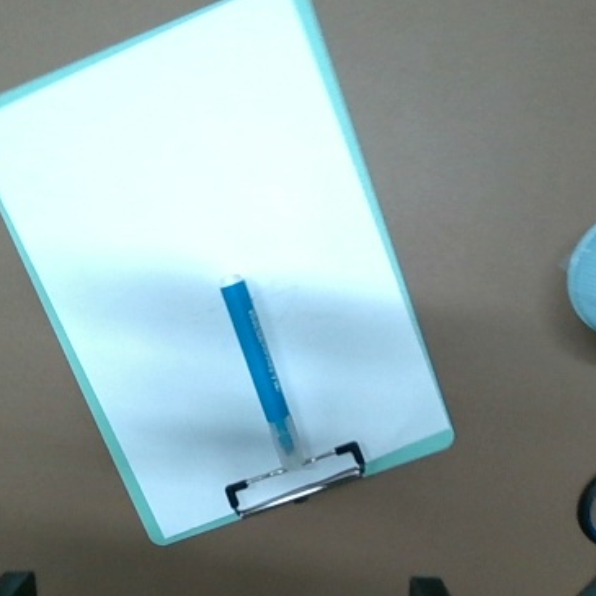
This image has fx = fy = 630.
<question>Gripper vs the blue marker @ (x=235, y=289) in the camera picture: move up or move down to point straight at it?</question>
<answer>Up</answer>
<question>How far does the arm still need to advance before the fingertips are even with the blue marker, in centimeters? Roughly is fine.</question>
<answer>Roughly 24 cm</answer>
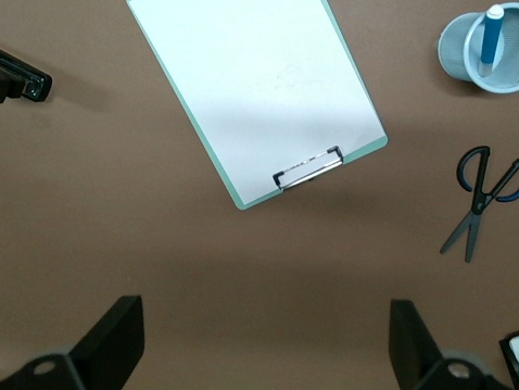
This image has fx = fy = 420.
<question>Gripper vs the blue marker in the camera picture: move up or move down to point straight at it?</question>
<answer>Up</answer>
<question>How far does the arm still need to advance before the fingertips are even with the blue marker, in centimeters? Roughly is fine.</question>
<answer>Roughly 25 cm</answer>
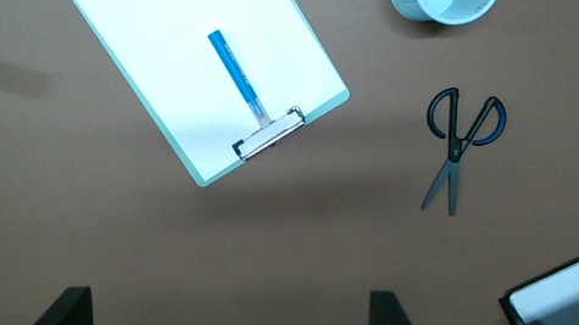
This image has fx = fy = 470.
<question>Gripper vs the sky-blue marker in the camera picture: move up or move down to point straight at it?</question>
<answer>Up</answer>
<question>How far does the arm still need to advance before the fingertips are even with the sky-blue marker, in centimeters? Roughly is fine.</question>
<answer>Roughly 41 cm</answer>
